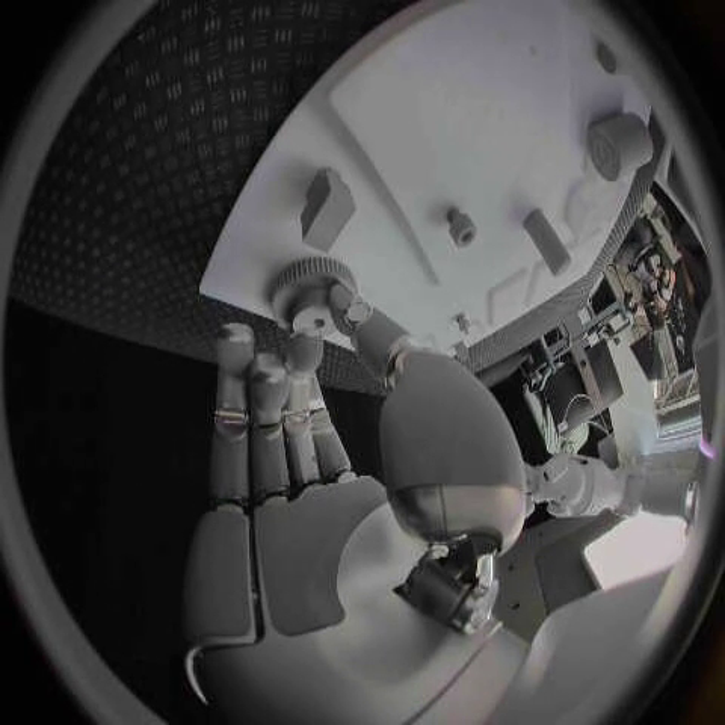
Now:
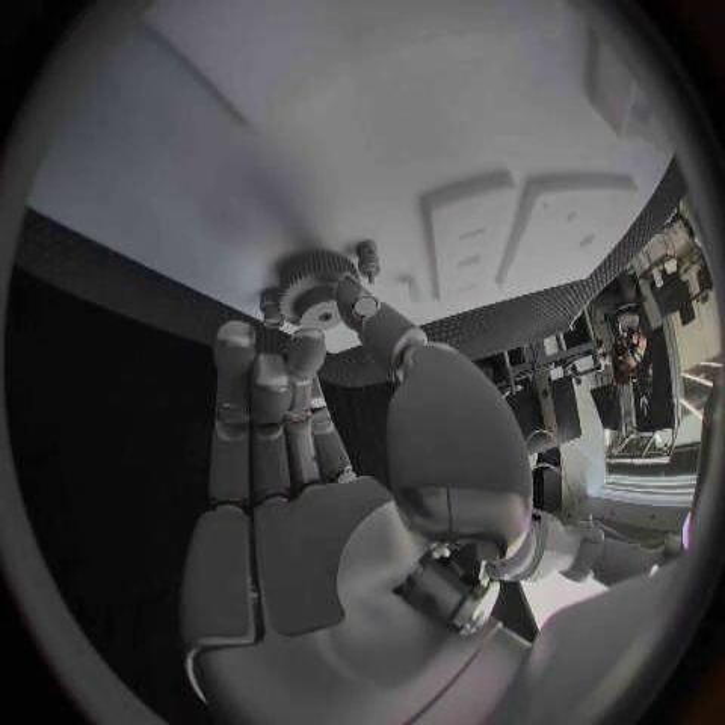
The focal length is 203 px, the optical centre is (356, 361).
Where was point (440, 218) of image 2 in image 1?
[496, 294]
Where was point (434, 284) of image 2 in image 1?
[489, 317]
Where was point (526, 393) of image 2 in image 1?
[567, 367]
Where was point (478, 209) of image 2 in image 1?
[512, 284]
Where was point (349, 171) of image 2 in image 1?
[462, 289]
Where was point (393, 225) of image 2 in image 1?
[474, 301]
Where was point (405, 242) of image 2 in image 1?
[477, 305]
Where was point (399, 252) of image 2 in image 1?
[474, 310]
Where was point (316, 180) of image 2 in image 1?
[448, 295]
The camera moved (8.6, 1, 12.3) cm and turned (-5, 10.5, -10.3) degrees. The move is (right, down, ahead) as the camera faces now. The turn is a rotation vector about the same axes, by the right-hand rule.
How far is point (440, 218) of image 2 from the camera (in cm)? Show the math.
Same point in image 1: (496, 294)
Lens distortion: too large to triangulate
Depth ~ 9.8 cm
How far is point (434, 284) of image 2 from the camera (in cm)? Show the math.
Same point in image 1: (489, 317)
Lens distortion: too large to triangulate
Depth ~ 17.1 cm
